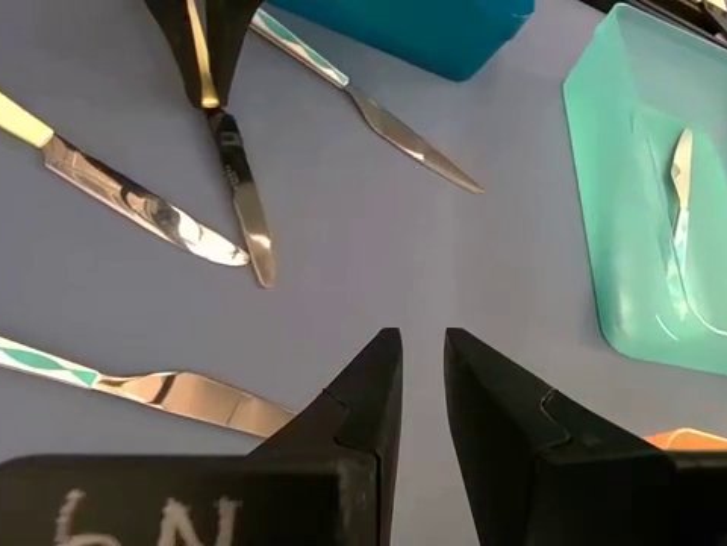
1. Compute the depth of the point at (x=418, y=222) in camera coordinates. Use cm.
28.7 cm
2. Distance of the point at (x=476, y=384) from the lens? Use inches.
3.2 in
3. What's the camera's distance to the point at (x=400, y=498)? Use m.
0.218 m
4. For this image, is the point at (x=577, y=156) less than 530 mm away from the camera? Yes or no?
yes
